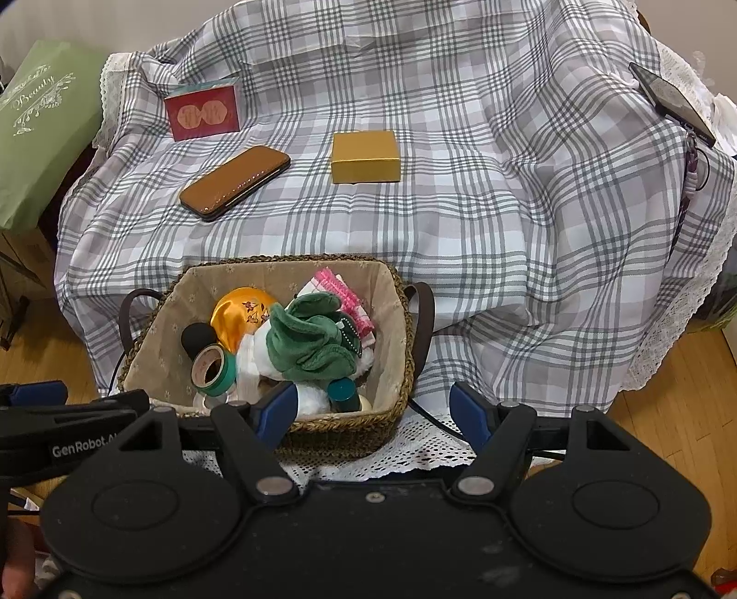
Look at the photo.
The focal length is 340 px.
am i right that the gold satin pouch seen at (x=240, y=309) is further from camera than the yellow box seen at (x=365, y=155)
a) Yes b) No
b
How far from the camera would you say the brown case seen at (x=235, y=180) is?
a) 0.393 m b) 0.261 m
a
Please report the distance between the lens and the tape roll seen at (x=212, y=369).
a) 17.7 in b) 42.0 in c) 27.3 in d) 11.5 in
d
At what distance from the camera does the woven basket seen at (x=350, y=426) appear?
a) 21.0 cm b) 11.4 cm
a
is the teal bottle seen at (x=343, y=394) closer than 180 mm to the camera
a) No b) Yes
a
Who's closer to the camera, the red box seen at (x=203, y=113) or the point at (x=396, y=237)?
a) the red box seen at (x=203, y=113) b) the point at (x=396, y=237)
b
